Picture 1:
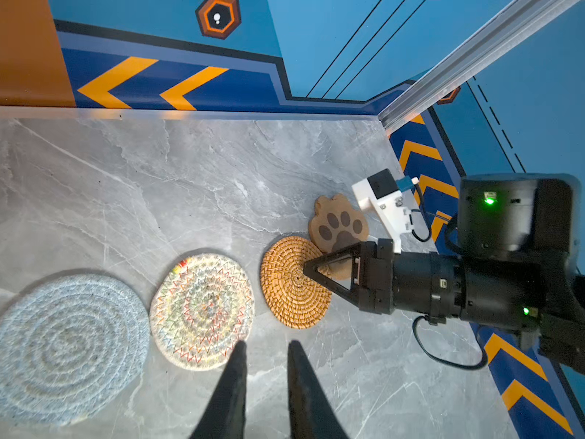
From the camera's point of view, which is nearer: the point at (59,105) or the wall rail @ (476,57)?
The point at (59,105).
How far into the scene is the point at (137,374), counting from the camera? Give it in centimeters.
20.2 cm.
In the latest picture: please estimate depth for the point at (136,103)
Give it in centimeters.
28.6 cm.
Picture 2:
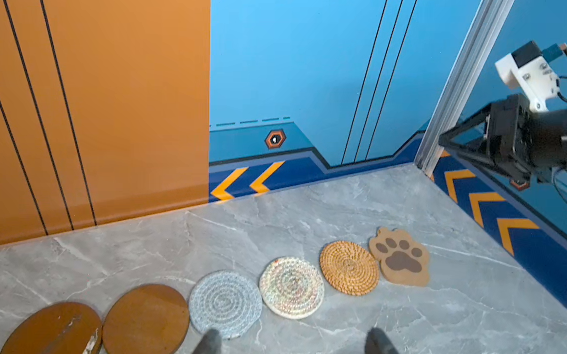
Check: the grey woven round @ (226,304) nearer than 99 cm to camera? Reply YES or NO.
YES.
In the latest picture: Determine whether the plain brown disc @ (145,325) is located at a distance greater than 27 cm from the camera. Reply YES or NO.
YES.
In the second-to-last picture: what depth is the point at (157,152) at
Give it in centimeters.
27.1 cm.
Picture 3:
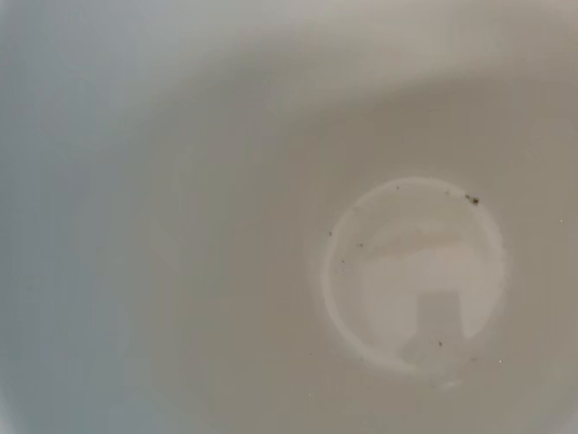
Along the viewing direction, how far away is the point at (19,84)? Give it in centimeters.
7.2 cm.
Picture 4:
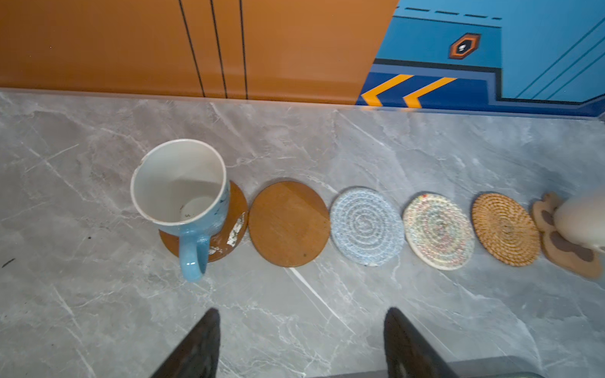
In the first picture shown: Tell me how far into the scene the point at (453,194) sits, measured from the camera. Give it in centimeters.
54.9 cm.
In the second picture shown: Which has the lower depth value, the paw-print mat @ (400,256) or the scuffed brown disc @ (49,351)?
The scuffed brown disc.
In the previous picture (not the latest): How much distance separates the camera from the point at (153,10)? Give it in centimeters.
7.9 cm.
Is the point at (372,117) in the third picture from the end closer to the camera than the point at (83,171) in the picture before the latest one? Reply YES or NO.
NO.
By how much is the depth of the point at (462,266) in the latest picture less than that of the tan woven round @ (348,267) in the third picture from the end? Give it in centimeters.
23.8 cm.
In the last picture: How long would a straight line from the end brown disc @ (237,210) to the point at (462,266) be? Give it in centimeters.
31.9 cm.
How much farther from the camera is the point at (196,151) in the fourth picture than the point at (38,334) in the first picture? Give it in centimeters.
9.0 cm.
